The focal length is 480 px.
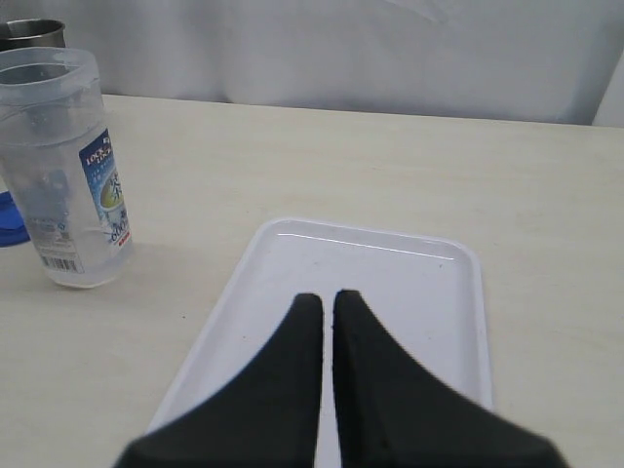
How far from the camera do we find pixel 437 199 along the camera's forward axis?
0.530 metres

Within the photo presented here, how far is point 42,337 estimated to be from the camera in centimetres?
36.0

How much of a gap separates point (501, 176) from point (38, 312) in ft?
1.625

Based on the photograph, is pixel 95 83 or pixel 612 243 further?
pixel 612 243

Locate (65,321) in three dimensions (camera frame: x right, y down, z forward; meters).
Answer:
(-0.189, 0.082, 0.374)

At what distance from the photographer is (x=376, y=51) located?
695 millimetres

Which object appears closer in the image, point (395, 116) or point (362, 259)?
point (362, 259)

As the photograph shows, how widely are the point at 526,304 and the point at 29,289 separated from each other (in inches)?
16.18

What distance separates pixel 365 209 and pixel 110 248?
252mm

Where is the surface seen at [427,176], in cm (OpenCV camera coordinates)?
(13.8, -4.5, 57.0)

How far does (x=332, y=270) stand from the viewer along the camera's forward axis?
0.427 metres

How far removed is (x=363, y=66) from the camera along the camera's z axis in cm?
71.0

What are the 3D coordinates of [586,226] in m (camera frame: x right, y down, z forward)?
(0.280, 0.012, 0.492)

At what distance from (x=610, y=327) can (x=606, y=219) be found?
0.164 meters

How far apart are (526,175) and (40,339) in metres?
0.523

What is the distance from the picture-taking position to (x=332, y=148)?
24.57 inches

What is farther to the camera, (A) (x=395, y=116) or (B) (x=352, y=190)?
(A) (x=395, y=116)

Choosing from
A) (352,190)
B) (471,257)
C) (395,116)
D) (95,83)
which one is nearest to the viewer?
(95,83)

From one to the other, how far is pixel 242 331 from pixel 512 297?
22.5 cm

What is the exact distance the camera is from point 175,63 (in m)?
0.736

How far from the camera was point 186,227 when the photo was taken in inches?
18.77

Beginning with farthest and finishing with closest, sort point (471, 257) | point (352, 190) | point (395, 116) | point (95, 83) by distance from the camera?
point (395, 116), point (352, 190), point (471, 257), point (95, 83)

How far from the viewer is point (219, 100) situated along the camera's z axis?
2.506ft
